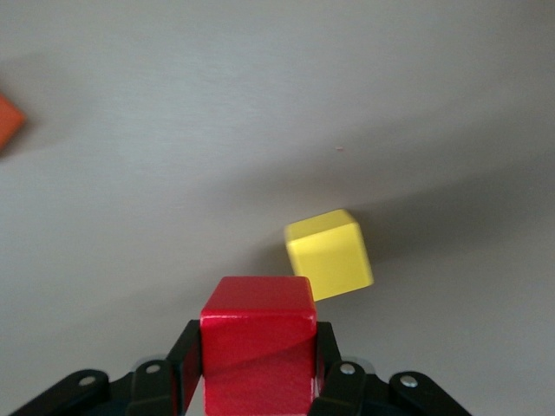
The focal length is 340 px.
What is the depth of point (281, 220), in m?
0.288
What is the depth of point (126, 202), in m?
0.283
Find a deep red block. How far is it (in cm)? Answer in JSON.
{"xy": [259, 334], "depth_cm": 14.6}
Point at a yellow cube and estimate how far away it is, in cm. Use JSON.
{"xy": [329, 254], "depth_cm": 25.5}
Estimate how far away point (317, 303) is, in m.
0.307
